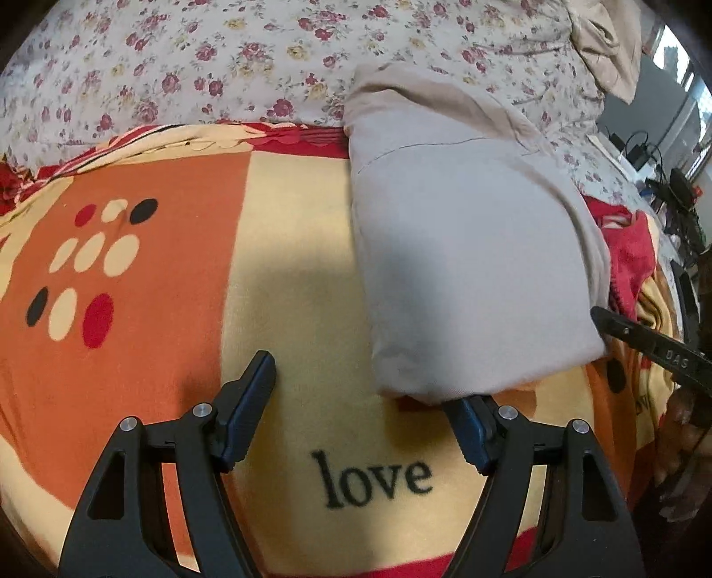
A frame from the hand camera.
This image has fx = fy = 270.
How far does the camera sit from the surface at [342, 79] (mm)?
268 mm
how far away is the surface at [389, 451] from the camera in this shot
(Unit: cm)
10.9 cm
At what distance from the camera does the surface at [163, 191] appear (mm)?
184 mm
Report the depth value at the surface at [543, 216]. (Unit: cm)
12.4 cm
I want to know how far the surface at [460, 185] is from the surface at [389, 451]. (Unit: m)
0.143 m
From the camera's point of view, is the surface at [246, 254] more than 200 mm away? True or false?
False
